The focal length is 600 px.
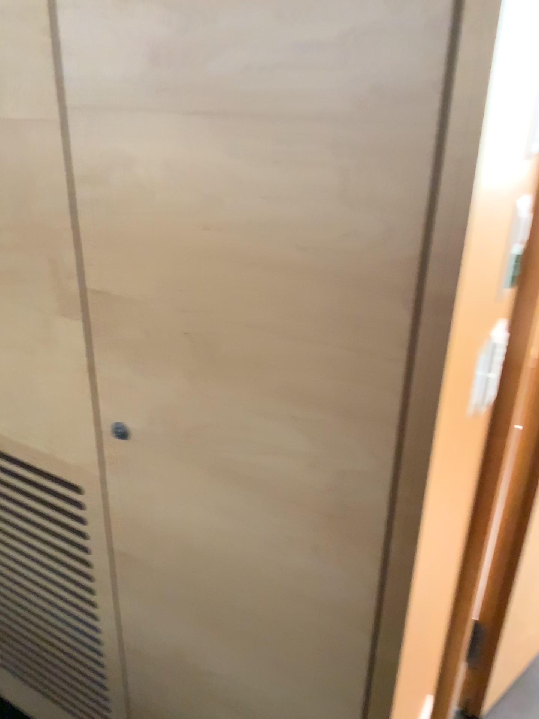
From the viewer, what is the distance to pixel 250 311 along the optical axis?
79 cm

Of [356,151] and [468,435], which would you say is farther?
[468,435]

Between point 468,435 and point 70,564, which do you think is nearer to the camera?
point 468,435

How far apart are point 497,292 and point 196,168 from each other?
0.50 meters

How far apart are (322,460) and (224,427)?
161mm

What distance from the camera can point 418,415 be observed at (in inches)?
28.3

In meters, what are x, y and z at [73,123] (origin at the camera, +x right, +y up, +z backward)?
(-0.27, 0.32, -0.84)

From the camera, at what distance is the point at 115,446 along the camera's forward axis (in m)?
1.04

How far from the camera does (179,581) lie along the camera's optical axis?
1.08m

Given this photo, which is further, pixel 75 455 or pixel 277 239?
pixel 75 455

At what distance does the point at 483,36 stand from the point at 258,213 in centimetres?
30

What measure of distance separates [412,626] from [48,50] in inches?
42.4

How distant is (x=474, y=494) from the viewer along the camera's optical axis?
4.12 feet

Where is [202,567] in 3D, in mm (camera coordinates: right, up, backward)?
(-114, -371, -1028)

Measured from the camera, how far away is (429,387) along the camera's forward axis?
70 cm

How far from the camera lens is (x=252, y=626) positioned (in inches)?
39.8

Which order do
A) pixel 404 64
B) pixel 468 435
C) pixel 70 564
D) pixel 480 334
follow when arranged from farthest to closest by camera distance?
1. pixel 70 564
2. pixel 468 435
3. pixel 480 334
4. pixel 404 64

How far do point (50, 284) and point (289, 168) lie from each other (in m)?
0.49

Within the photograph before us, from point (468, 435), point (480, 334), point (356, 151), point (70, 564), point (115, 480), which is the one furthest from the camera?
point (70, 564)

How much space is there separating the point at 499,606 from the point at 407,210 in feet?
4.23

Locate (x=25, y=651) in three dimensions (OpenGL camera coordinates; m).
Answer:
(-0.62, -0.77, -1.52)

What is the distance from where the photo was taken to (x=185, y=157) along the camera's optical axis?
29.9 inches

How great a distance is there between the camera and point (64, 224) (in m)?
0.91
